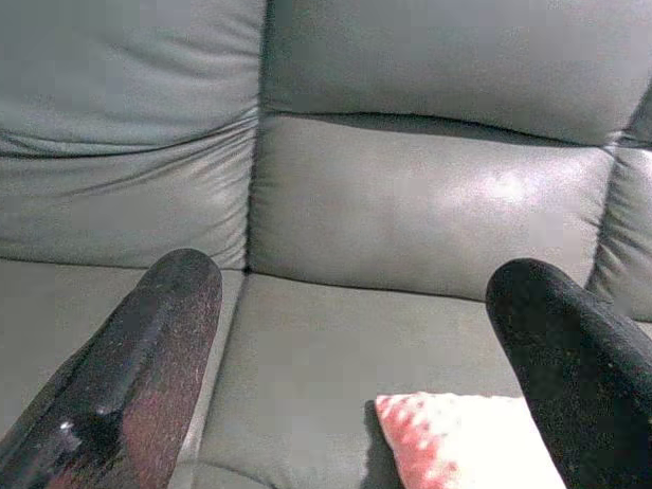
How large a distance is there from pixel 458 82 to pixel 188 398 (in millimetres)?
542

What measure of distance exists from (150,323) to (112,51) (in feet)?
1.617

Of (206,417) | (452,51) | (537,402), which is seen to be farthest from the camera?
(452,51)

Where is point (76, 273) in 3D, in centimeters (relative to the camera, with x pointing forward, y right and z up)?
(53.2, -30.7, -3.6)

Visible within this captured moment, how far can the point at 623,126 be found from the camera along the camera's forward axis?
1.966 ft

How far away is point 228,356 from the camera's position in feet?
1.590

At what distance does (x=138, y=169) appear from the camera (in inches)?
20.66

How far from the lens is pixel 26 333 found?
17.76 inches

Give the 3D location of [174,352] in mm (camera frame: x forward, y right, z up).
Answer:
(72, -25, -18)

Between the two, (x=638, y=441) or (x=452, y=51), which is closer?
(x=638, y=441)

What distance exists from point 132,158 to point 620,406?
54.8 cm

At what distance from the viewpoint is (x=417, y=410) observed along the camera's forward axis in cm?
38.7

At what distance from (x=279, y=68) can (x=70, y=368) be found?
54.3cm

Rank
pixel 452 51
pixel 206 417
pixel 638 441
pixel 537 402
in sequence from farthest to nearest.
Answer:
pixel 452 51, pixel 206 417, pixel 537 402, pixel 638 441

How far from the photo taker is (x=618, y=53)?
0.522 meters

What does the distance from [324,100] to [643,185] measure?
0.474m

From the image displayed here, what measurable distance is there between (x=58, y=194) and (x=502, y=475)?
0.539 meters

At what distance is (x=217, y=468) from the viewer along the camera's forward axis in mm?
387

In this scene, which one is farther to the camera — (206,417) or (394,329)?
(394,329)

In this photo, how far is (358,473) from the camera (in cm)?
39.0

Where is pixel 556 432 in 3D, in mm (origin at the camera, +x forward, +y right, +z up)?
(76, 41, -34)

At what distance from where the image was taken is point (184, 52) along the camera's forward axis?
0.486 meters

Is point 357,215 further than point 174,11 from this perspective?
Yes
